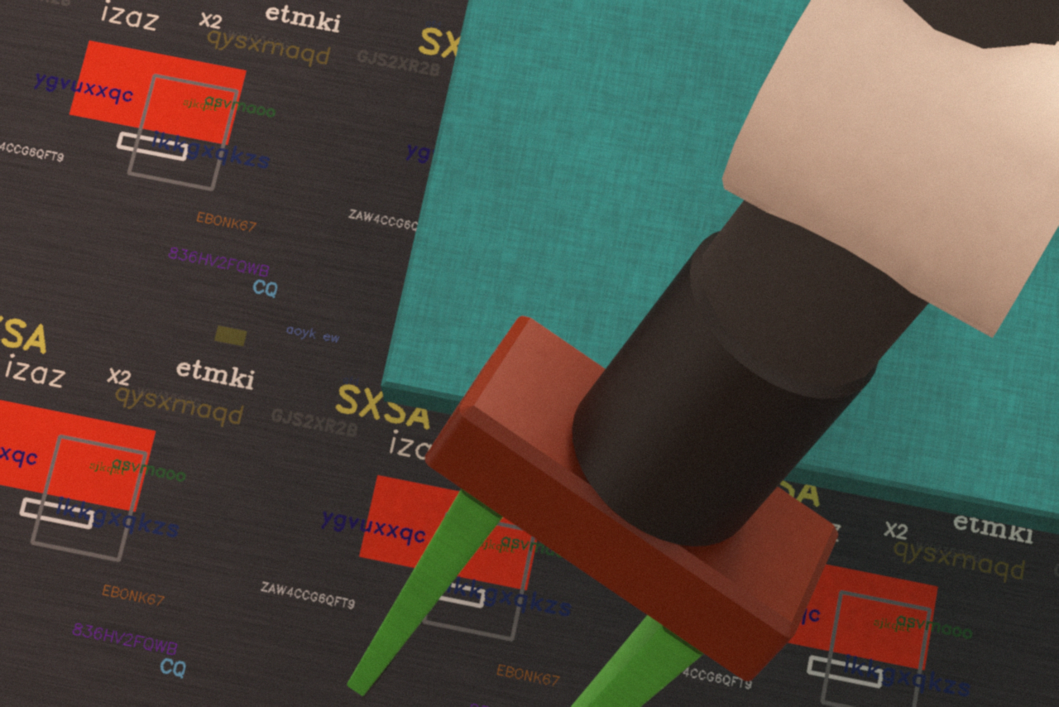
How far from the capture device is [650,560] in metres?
0.756

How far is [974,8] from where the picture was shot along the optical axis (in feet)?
2.104

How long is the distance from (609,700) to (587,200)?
1.216 ft

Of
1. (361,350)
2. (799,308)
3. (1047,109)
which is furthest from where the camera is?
(361,350)

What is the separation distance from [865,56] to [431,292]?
19.98 inches

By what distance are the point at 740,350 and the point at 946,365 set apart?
43.9 centimetres

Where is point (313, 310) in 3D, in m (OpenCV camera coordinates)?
(-0.171, -0.034, 2.052)

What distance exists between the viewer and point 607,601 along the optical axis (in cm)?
198.7

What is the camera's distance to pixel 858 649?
1.977 metres

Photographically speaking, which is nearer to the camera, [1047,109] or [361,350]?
[1047,109]

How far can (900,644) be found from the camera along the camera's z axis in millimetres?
1979

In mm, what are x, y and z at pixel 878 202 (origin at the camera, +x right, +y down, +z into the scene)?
(87, -38, 644)

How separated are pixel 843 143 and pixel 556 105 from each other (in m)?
0.519

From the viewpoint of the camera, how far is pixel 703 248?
71.8 cm

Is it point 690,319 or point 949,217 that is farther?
point 690,319

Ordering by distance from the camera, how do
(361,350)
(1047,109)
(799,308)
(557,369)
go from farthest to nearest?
(361,350) > (557,369) > (799,308) > (1047,109)

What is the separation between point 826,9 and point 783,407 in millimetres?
118

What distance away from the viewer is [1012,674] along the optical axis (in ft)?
6.471

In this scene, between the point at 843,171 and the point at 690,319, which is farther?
the point at 690,319

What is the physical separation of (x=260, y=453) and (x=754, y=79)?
93.9cm

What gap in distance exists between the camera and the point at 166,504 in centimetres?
200.8

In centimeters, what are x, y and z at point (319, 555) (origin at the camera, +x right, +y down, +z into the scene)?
(-16.2, 15.6, 199.7)

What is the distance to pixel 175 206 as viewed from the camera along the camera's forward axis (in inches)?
81.76
